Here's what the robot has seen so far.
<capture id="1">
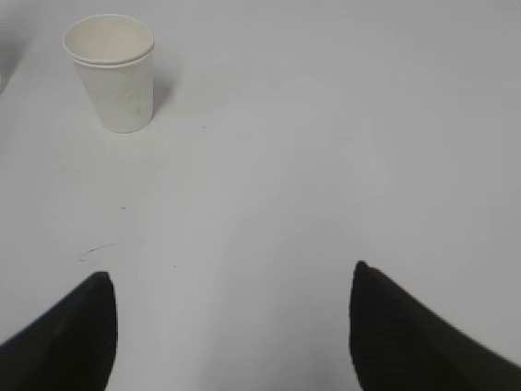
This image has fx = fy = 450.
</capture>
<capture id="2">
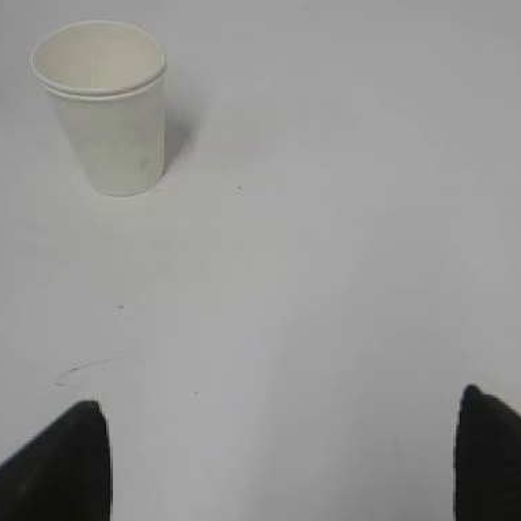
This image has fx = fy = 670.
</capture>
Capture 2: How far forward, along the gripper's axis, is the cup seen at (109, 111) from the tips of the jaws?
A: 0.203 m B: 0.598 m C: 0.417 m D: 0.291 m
D
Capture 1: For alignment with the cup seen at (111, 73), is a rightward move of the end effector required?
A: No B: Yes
A
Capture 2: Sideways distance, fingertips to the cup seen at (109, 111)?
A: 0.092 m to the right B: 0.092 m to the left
B
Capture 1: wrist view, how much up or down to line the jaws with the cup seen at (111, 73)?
0.017 m up
